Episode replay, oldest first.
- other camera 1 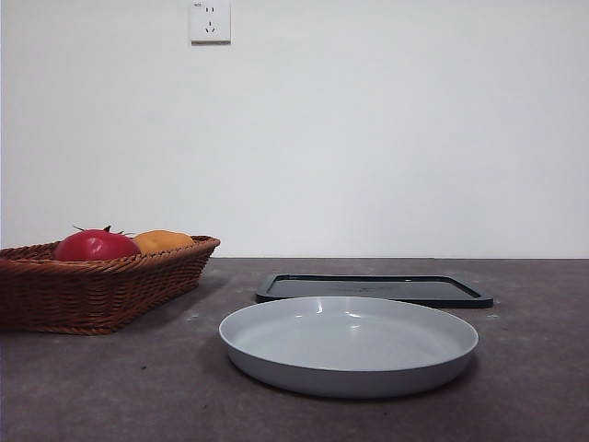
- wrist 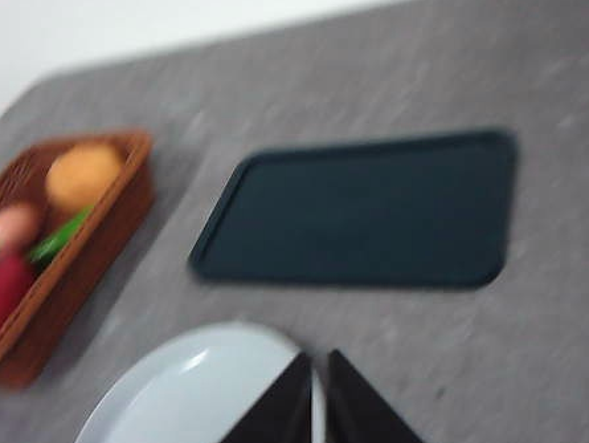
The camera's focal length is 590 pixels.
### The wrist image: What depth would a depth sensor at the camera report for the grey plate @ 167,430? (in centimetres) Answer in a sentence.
I'd estimate 41.3 cm.

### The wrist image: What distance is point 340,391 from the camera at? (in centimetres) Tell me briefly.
10.1 cm, roughly.

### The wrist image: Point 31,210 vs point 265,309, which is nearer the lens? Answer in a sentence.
Point 265,309 is nearer.

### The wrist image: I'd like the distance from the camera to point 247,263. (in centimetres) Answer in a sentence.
Its depth is about 49.5 cm.

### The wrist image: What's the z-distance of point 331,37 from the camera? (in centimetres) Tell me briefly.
Approximately 71.8 cm.

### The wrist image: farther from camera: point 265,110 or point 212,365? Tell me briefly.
point 265,110

